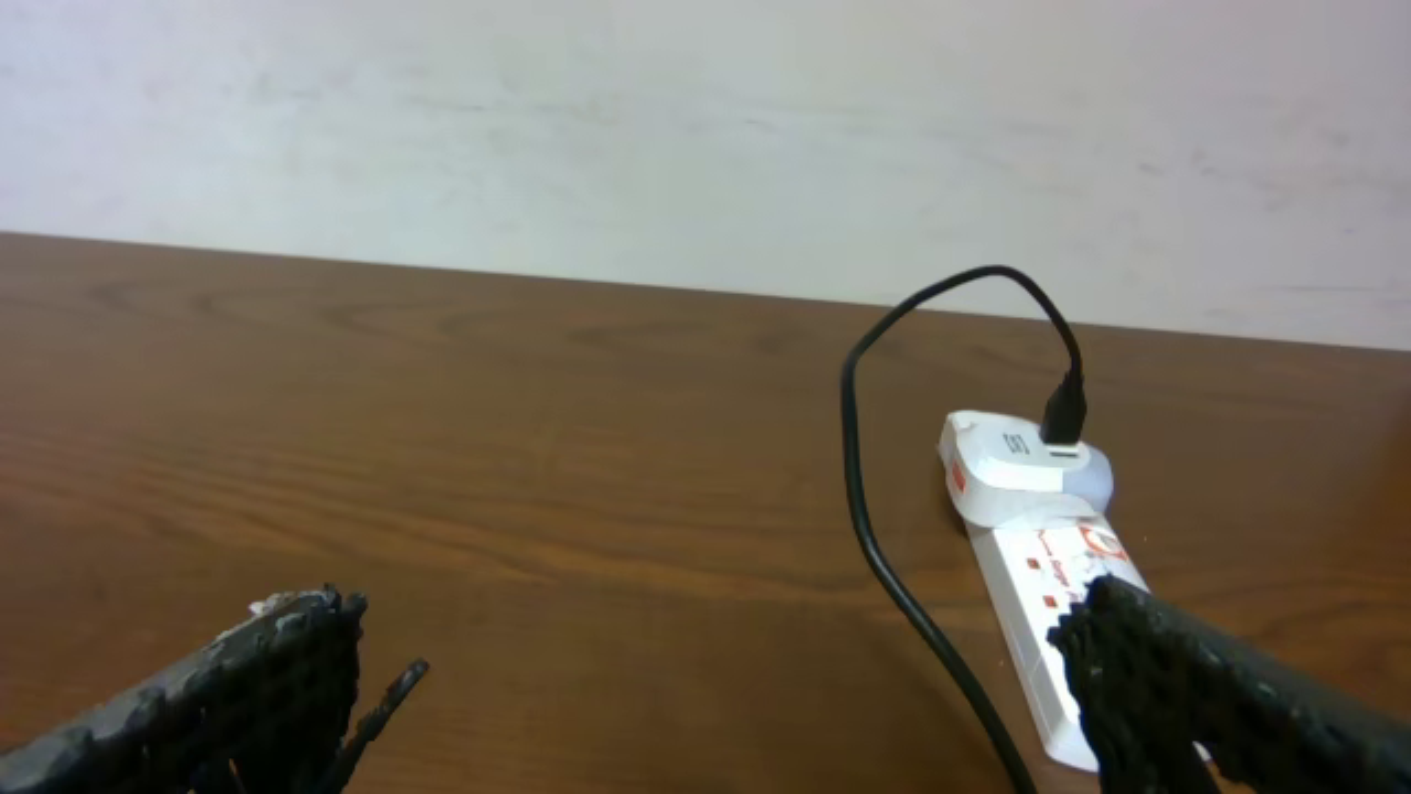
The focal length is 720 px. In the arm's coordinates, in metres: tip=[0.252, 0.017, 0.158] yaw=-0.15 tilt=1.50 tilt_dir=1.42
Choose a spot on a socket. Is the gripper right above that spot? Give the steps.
Socket: at (1037, 559)
Spot straight below the gripper: below the picture
Offset right in the picture ≈ 0.152 m
Offset up in the picture ≈ 0.177 m
Picture right, in the arm's axes = (cos(yaw), sin(yaw)) = (cos(-0.15), sin(-0.15)) = (0.989, -0.149)
Picture up, in the arm's axes = (-sin(yaw), cos(yaw)) = (0.149, 0.989)
Move = offset right × picture right + offset up × picture up = 0.152 × (0.989, -0.149) + 0.177 × (0.149, 0.989) = (0.177, 0.152) m
Goal = tip + move = (0.252, 0.017) + (0.177, 0.152) = (0.429, 0.169) m
Distance to move = √(0.177² + 0.152²) = 0.233 m
Lined up (within 0.02 m)? 0.233 ≥ 0.02, so no
